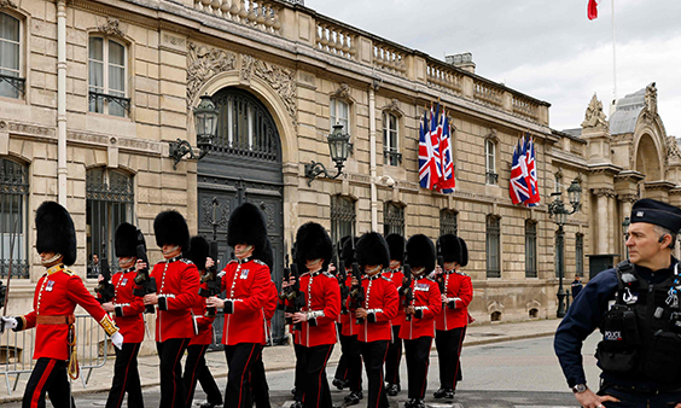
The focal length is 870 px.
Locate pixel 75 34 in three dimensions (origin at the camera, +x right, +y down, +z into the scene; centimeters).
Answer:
(-481, -308, 1580)

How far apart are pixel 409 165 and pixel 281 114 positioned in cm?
583

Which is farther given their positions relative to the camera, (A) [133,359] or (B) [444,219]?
(B) [444,219]

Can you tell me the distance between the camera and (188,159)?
17617 millimetres

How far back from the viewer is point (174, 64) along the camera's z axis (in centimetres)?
1746

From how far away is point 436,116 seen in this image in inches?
981

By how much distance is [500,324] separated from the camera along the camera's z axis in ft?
93.1

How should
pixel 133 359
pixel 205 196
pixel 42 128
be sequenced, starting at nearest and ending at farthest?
pixel 133 359, pixel 42 128, pixel 205 196

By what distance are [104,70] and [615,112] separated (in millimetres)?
36385

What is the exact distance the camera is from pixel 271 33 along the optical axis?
20.0m

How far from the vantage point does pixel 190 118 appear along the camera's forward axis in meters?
17.8

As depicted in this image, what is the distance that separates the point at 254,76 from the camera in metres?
19.3

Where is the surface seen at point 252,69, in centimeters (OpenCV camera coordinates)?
(-193, -297, 1929)

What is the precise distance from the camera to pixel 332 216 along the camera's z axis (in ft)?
71.0

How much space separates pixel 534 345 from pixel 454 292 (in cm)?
925

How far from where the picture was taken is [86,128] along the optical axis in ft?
52.0

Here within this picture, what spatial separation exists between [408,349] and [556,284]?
2448 centimetres

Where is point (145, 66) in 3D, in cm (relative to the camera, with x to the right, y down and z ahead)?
(-380, -267, 1696)

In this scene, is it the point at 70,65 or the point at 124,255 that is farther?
the point at 70,65

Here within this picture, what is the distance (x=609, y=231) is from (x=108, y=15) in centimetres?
2984

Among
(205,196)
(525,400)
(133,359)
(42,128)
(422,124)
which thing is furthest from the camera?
(422,124)

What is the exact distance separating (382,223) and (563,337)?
1871 cm

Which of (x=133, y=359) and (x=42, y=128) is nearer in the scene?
(x=133, y=359)
